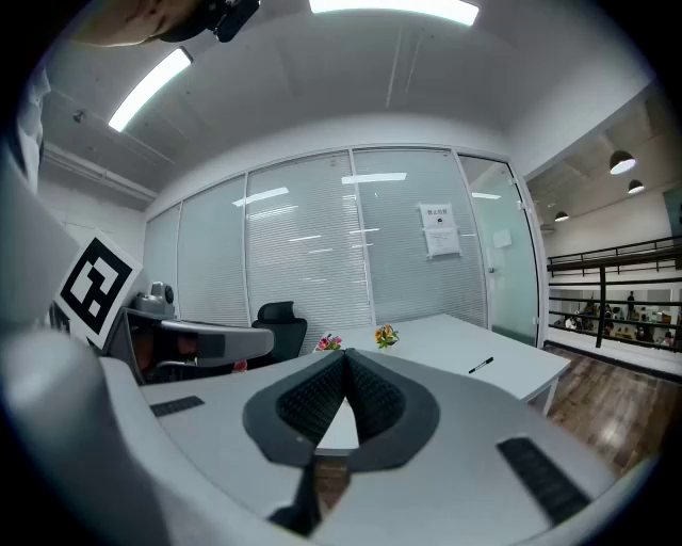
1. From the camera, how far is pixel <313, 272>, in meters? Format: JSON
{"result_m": 1.306}
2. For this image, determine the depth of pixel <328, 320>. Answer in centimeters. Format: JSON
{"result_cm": 126.8}
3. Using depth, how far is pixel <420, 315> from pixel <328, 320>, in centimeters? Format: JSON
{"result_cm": 75.6}
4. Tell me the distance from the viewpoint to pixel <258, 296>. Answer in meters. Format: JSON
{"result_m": 1.320}
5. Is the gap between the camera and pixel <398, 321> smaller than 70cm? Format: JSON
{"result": false}
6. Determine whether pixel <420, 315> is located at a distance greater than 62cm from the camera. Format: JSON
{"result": true}
